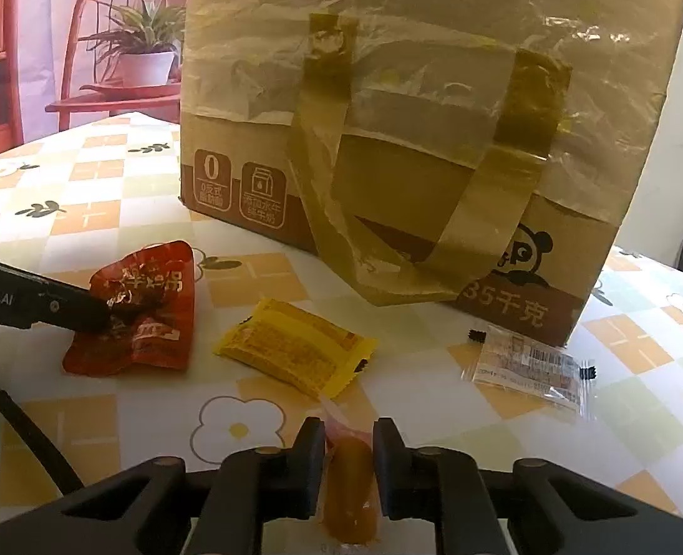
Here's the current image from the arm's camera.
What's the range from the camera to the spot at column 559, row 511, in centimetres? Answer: 6.3 cm, roughly.
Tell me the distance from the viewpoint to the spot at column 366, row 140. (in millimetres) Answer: The camera is 247 mm from the spot at column 366, row 140.
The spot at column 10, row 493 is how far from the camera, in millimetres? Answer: 129 mm or so.
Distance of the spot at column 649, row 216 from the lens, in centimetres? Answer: Approximately 137.7 cm.
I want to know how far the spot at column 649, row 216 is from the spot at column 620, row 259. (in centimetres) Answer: 129.5 cm
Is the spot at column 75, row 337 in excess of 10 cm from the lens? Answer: Yes
